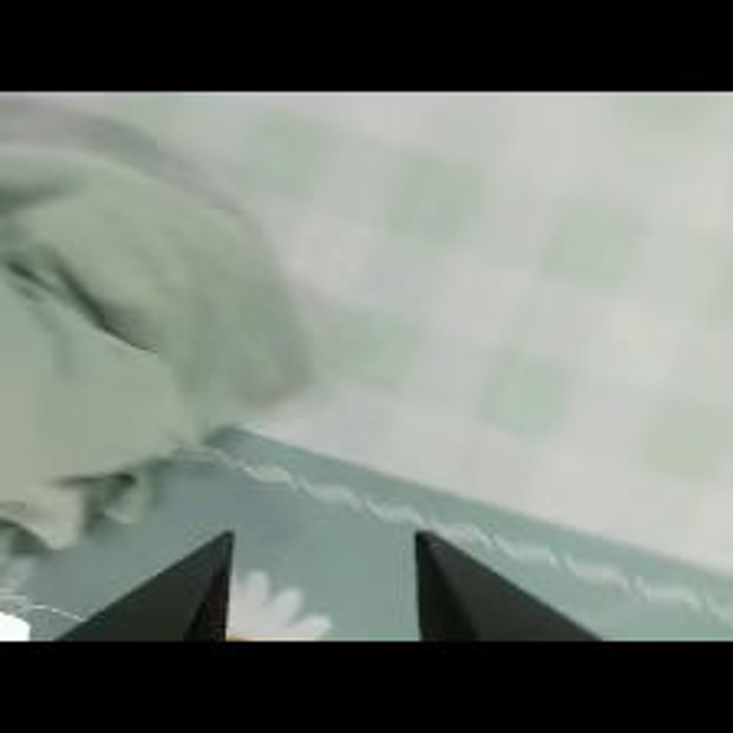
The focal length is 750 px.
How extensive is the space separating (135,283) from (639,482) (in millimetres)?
289

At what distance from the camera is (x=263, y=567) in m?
0.42

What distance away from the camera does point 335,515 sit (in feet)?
1.36

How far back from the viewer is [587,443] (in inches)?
15.43

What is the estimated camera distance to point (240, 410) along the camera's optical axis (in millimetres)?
418

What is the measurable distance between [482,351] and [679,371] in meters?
0.10

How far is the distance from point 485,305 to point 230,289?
0.14 metres

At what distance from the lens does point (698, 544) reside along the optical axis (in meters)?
0.39

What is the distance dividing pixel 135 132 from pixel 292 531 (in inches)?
9.33

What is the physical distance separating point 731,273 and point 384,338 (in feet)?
0.57

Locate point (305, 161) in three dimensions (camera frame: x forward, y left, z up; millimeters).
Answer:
(398, 7, 130)

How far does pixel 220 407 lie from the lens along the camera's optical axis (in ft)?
1.38

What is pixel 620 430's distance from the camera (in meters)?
0.39

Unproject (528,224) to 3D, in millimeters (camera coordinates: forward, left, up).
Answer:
(383, -107, 94)

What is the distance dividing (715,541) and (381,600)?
0.17 meters

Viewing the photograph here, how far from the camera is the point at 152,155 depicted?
414 mm

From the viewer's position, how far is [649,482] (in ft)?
1.27

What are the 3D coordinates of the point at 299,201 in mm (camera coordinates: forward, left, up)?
(402, 10, 110)
